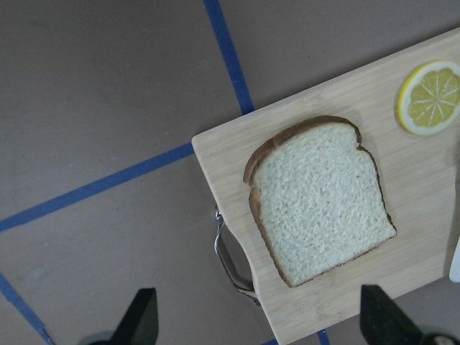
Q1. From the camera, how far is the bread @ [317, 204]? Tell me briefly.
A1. The bread @ [317, 204] sits 10.5 inches from the camera.

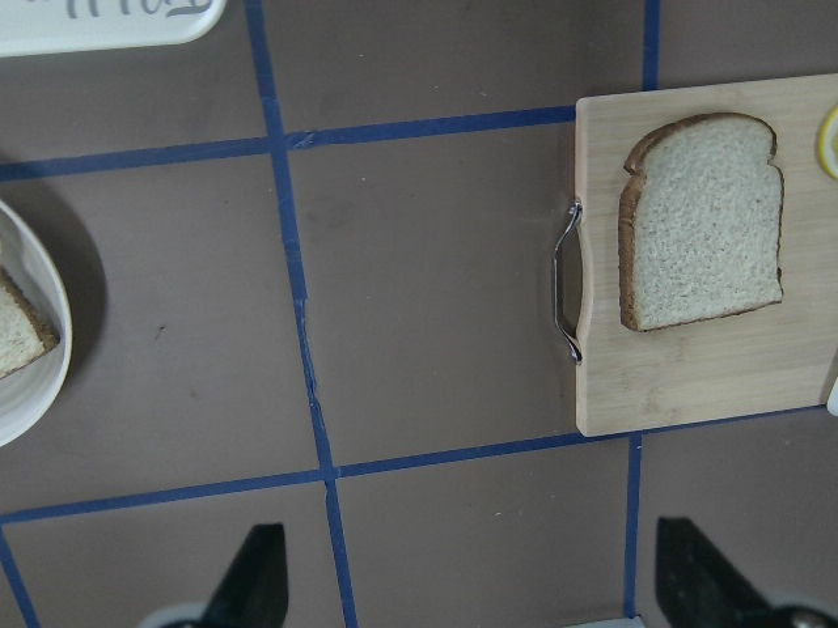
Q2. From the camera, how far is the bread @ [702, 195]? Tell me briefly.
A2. The bread @ [702, 195] sits 15.1 inches from the camera.

